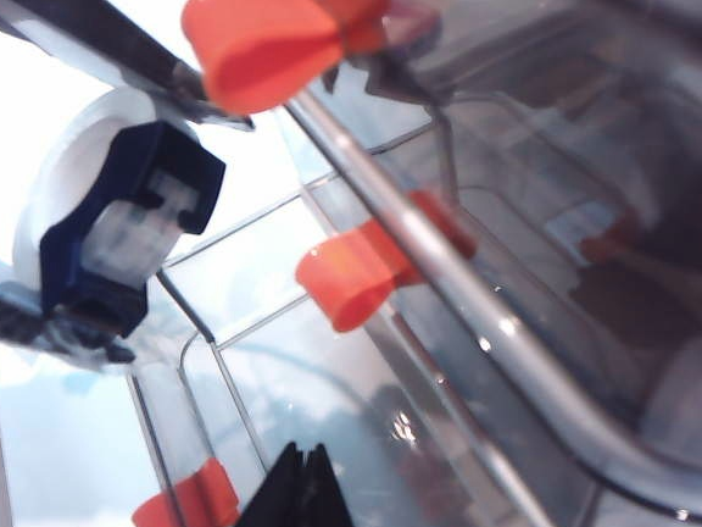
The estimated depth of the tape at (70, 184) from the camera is 0.108 meters.
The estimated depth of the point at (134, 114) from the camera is 0.108 meters.
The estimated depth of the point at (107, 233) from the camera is 0.103 meters.
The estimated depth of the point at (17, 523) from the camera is 0.268 meters.
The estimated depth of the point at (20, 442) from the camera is 0.293 meters.
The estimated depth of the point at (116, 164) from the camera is 0.105 meters.
